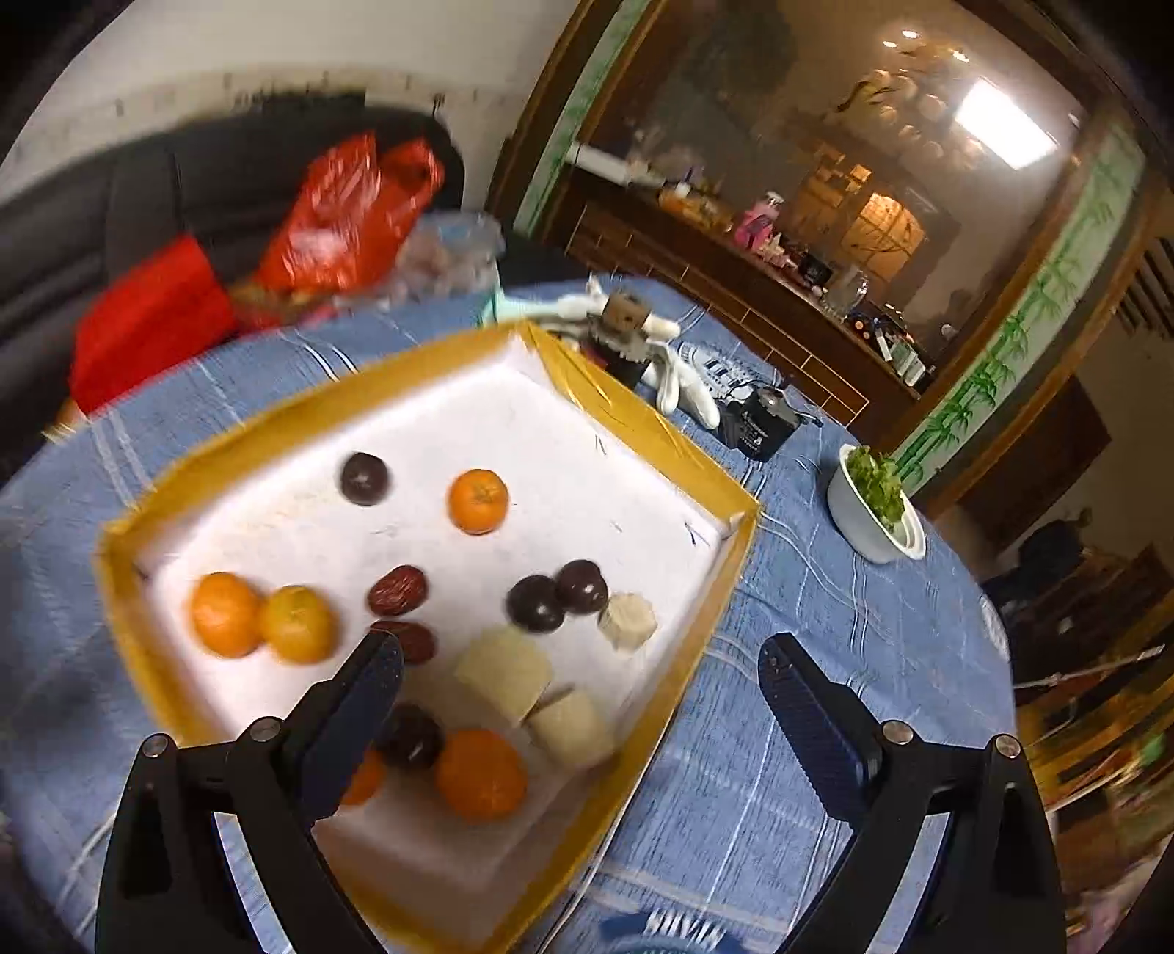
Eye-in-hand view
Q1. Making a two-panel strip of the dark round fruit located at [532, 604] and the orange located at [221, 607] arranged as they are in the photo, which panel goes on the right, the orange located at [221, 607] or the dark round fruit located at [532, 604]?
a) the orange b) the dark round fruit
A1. b) the dark round fruit

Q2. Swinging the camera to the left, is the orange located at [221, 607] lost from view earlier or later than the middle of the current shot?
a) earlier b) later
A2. b) later

